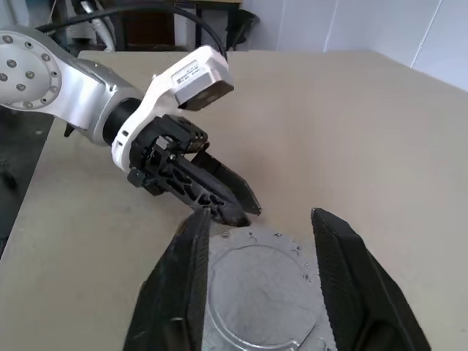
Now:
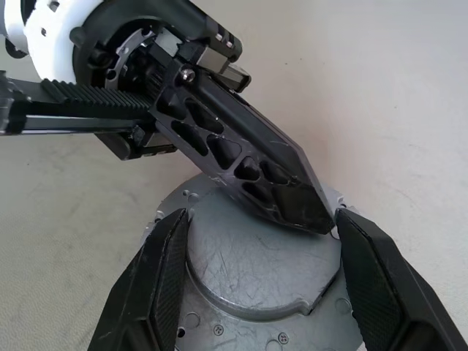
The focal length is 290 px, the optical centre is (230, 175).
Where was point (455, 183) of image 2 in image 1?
[444, 282]
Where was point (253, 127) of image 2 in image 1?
moved
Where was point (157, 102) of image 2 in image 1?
moved
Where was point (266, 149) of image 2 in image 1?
moved
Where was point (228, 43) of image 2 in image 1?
moved
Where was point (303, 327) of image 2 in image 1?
out of view
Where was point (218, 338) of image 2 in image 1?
out of view
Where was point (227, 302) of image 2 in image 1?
out of view
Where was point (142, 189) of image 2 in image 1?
hidden
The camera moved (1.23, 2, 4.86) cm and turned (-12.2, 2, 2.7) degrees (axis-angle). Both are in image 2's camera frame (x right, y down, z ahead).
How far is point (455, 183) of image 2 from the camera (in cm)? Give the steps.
Match in image 1: (444, 282)
Lens distortion: small
Corrected for the turn = (444, 282) rotated by (12.2, -2, -2.7) degrees = (422, 205)
Shift in x = 422 - 455 = -33 px
Pixels from centre = 422 - 230 = 192 px
Depth = (focal length * move right - pixels from centre * move ahead) / shift = (290 * 1.23 - 192 * 4.86) / (-33) = (356.7 - 933.12) / (-33) = -576.42 / (-33) = 17.5 cm
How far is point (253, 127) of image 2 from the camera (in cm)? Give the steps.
Match in image 1: it moved, so can't triangulate
Depth ~ 9.2 cm
